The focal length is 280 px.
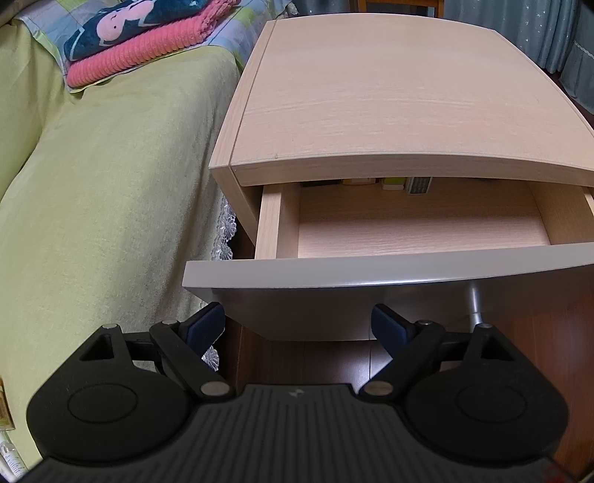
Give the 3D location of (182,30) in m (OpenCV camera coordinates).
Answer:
(-0.279, -0.512, 0.462)

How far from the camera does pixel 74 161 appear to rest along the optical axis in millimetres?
369

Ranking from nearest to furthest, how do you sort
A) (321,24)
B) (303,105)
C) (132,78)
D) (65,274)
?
(303,105)
(65,274)
(321,24)
(132,78)

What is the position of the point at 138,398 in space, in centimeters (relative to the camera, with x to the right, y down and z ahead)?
(-4.0, 3.6, 5.3)

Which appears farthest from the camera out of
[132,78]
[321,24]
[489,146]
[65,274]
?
[132,78]

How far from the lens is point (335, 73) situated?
0.239 meters

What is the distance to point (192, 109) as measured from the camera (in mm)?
429

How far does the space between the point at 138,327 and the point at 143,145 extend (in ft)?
0.854

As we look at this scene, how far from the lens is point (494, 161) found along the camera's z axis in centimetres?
17.1

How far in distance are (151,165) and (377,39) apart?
1.144 feet

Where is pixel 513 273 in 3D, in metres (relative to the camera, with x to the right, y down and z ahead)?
(0.102, 0.011, 0.108)

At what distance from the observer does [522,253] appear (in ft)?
0.362

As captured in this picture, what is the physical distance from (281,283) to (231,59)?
0.644 m

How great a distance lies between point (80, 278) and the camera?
25.7cm

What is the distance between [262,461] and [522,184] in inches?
15.77

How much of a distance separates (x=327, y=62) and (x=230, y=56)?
43.5cm

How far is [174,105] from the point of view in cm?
39.8

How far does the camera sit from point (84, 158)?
1.189ft

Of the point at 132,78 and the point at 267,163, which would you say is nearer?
the point at 267,163

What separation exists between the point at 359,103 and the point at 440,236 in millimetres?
157

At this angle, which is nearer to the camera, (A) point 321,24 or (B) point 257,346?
(A) point 321,24

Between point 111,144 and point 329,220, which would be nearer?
point 329,220

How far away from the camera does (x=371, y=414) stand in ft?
0.176
